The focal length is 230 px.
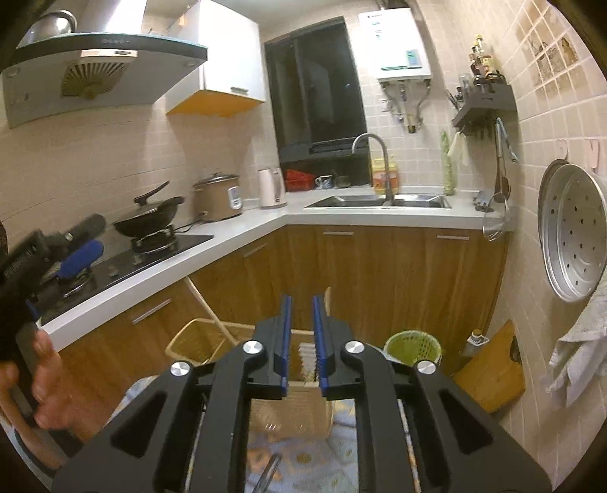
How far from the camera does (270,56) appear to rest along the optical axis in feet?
4.74

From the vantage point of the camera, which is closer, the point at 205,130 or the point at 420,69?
the point at 420,69

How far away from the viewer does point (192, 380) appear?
6.0cm

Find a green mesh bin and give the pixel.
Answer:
[413, 347]

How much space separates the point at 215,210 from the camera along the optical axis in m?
1.18

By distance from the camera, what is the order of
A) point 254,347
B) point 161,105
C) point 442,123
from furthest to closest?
point 442,123, point 161,105, point 254,347

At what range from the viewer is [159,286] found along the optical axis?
0.57m

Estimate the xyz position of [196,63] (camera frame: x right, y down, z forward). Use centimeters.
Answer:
(-45.0, -78.1, 68.3)

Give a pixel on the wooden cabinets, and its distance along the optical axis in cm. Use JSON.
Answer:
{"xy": [379, 273], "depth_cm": 100.4}

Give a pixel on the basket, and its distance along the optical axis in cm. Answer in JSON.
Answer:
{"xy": [193, 337], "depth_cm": 26.6}

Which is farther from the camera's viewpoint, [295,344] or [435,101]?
[435,101]

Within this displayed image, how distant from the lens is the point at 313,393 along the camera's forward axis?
184 mm

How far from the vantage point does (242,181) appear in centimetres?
159.5

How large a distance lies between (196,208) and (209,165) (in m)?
0.33

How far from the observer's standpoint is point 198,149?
4.173ft

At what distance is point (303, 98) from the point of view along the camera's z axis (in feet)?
4.86

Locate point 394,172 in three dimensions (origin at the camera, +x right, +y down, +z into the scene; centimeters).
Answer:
(55.2, -44.6, 127.9)

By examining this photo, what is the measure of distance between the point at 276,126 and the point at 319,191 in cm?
65.7

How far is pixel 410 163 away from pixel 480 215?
0.68 m

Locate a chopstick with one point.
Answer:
(206,307)

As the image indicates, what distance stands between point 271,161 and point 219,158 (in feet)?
1.30
